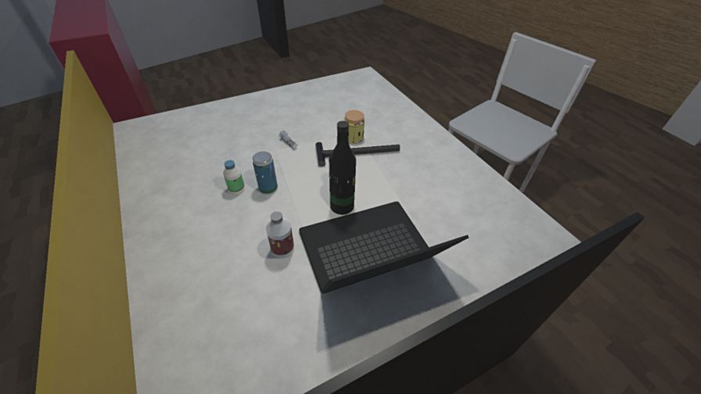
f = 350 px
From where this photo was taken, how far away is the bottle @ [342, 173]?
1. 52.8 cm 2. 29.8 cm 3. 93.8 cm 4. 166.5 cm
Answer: 3. 93.8 cm
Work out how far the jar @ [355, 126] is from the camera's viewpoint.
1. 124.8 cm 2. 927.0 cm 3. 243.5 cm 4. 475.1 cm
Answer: 1. 124.8 cm
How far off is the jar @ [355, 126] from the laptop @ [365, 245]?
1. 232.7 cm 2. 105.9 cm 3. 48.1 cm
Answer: 3. 48.1 cm
